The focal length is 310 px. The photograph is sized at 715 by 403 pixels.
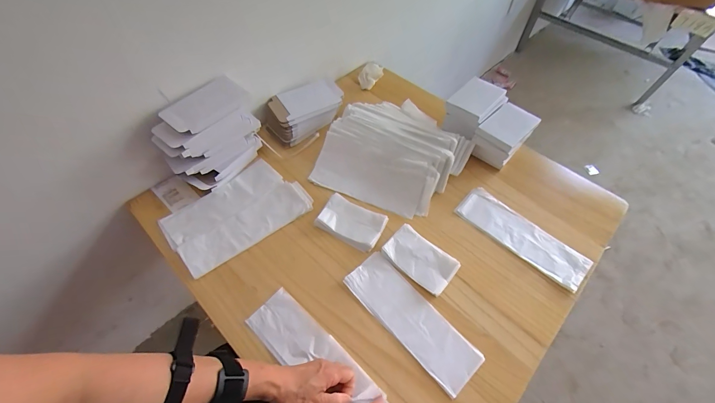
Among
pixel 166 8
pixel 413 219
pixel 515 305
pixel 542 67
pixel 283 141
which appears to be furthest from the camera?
pixel 542 67

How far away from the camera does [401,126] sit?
0.692 m

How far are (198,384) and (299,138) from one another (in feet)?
1.776

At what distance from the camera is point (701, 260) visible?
3.493ft

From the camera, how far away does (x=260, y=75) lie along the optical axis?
67.3cm

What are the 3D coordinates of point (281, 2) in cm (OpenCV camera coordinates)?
(-11.3, -29.6, 45.9)

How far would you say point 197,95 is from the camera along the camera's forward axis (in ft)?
1.952

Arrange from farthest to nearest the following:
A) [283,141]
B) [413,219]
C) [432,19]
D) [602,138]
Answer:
[602,138], [432,19], [283,141], [413,219]

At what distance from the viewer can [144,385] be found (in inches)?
11.11

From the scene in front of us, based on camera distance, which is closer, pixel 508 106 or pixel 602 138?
pixel 508 106

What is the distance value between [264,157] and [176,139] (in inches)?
7.76

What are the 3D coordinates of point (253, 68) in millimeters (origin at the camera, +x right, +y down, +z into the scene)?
(-217, -277, 641)

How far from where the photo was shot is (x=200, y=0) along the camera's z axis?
16.59 inches

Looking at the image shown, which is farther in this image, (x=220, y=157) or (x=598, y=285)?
(x=598, y=285)

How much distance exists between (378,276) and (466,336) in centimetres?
17.5

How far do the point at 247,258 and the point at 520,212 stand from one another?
1.842 ft

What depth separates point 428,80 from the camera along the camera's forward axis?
149.0cm

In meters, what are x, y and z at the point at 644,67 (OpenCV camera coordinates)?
(1.430, -0.666, 1.532)

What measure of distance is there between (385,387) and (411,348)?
7.0 centimetres

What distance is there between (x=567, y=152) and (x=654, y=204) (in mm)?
354

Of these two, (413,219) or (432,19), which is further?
(432,19)

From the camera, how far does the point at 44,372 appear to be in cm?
24.1

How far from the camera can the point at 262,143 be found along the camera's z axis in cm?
71.3
